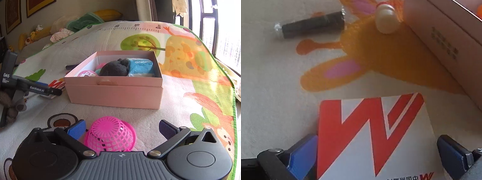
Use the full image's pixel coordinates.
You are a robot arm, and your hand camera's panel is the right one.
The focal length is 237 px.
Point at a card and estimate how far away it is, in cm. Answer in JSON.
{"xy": [377, 144], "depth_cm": 13.5}
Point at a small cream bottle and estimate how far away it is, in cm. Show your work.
Pixel: (385, 19)
Edge pixels: (375, 23), (397, 12)
Apparent span = sqrt((397 - 375)^2 + (23 - 12)^2) = 25 px
True span: about 3.0 cm
Distance = focal length * true span / apparent span = 237 * 3.0 / 25 = 28.4 cm
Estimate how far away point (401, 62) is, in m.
0.24
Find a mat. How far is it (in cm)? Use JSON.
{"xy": [250, 15], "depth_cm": 27.1}
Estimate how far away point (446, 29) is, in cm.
21.1
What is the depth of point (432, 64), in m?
0.23
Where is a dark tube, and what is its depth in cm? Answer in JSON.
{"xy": [313, 24], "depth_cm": 26.6}
